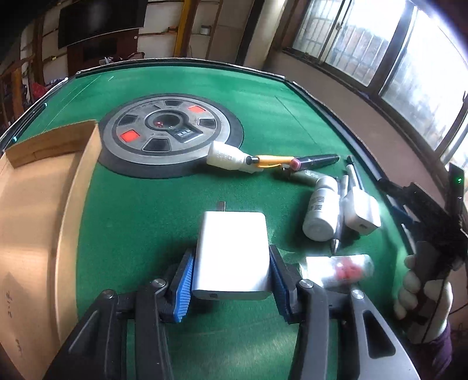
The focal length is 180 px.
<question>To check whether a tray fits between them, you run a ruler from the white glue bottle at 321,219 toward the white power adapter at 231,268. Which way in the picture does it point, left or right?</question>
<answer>Left</answer>
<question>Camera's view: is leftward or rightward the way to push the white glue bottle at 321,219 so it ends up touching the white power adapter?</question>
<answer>Leftward</answer>
